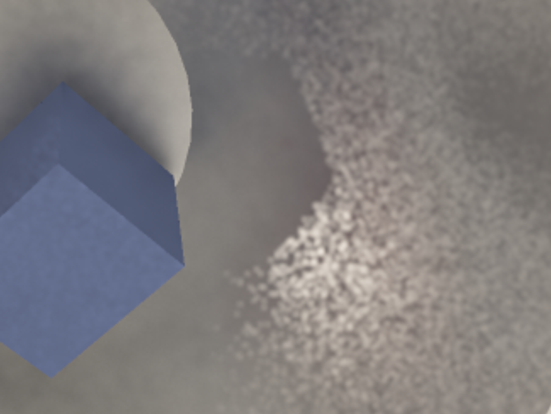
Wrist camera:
Q1. what depth is point [72, 263] at
A: 19 cm
B: 11 cm
C: 35 cm
A1. A

Q2. distance camera the block seen at [56, 233]
A: 9 cm
B: 19 cm
C: 5 cm
A2. B

Q3. Based on this photo, what's the distance between point [224, 365] and the block seen at [56, 233]?
A: 6 cm
B: 3 cm
A3. A

